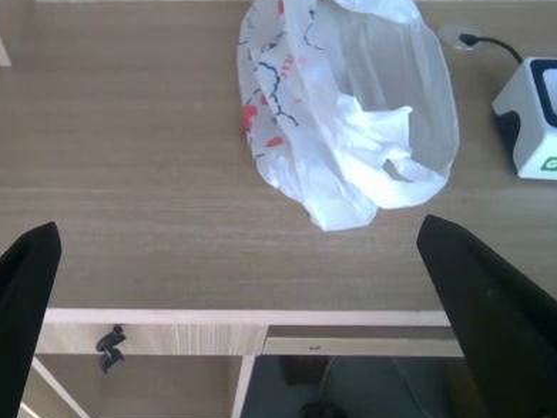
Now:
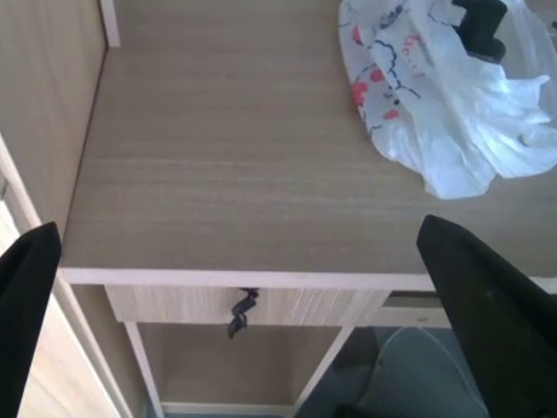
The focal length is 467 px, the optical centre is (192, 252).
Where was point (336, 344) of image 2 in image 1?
[245, 370]
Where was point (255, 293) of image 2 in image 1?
[120, 328]
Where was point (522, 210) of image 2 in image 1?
[405, 238]
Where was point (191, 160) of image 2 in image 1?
[65, 188]
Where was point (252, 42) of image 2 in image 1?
[152, 59]
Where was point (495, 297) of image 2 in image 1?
on the gripper
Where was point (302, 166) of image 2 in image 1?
[181, 193]
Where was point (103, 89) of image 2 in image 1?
out of view
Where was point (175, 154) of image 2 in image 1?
[49, 182]
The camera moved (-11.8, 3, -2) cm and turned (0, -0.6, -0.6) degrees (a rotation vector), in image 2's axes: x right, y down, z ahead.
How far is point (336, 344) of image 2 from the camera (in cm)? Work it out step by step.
Same point in image 1: (245, 370)
Lens distortion: small
Without the rotation = (245, 370) rotated by (0, 0.6, 0.6) degrees = (249, 371)
Disparity in x = 249 - 336 = -87 px
Pixels from centre = 249 - 192 = 57 px
Depth = (focal length · move right - pixels from centre · move ahead) / disparity = (467 · (-11.8) - 57 · (-2)) / (-87) = (-5510.6 - (-114)) / (-87) = -5396.6 / (-87) = 62.0 cm
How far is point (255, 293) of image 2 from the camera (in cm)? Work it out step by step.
Same point in image 1: (120, 328)
Lens distortion: small
Without the rotation = (120, 328) rotated by (0, 0.6, 0.6) degrees = (124, 327)
Disparity in x = 124 - 255 = -131 px
Pixels from centre = 124 - 192 = -68 px
Depth = (focal length · move right - pixels from centre · move ahead) / disparity = (467 · (-11.8) - (-68) · (-2)) / (-131) = (-5510.6 - 136) / (-131) = -5646.6 / (-131) = 43.1 cm
